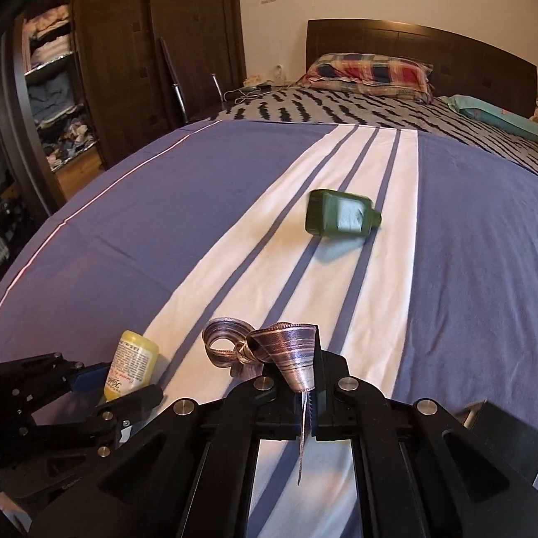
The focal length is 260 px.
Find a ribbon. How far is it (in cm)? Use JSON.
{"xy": [289, 352], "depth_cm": 8.4}
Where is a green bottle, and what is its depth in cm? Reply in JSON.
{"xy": [341, 213], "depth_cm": 21.8}
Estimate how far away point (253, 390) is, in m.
0.077
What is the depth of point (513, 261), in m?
0.217
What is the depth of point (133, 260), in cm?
25.2
